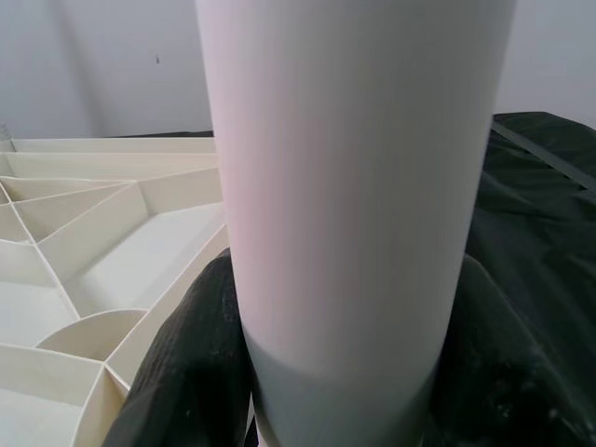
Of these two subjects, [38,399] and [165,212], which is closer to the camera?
[38,399]

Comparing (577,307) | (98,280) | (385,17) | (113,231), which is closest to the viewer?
(385,17)

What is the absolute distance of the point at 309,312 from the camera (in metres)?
0.053

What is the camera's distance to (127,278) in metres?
0.238

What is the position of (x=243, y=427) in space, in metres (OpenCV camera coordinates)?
(-0.009, 0.035, 0.062)

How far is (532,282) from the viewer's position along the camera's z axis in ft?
0.698

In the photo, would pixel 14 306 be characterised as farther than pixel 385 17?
Yes

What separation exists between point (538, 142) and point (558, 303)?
0.257 meters

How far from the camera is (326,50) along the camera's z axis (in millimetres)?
46

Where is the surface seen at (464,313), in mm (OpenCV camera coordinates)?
(27, 15, 60)

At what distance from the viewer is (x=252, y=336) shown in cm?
6.1

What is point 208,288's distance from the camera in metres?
0.066

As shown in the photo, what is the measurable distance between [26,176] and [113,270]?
270 millimetres

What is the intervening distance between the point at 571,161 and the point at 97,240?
41.7cm

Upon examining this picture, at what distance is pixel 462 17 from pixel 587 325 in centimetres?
20.2

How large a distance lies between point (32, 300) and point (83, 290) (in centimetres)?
2.7

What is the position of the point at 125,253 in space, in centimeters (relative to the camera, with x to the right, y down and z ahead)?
(-12.3, 2.6, 26.9)

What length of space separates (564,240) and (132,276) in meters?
0.281

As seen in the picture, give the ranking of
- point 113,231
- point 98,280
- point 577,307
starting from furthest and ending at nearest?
1. point 113,231
2. point 98,280
3. point 577,307

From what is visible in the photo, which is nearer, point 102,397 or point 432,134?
point 432,134

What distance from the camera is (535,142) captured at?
0.394m

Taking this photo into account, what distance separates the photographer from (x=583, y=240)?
244 millimetres

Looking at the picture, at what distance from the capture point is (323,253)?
2.04 inches
